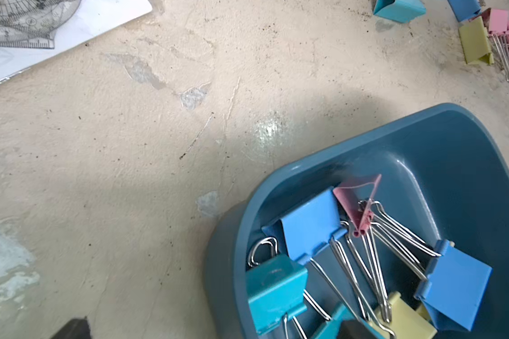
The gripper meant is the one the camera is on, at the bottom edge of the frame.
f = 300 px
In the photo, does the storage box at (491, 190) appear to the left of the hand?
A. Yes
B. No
B. No
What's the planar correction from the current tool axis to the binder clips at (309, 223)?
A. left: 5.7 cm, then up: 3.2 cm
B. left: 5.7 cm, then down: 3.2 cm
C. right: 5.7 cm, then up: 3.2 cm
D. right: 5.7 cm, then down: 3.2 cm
D. right: 5.7 cm, then down: 3.2 cm
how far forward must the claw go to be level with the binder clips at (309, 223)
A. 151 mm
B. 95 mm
B. 95 mm
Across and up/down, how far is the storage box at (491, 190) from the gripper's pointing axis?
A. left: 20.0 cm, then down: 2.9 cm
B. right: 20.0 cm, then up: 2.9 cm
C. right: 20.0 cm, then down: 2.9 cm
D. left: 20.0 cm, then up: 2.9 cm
C. right: 20.0 cm, then down: 2.9 cm
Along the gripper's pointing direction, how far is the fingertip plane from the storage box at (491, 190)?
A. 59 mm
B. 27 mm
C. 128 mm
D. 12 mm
C. 128 mm
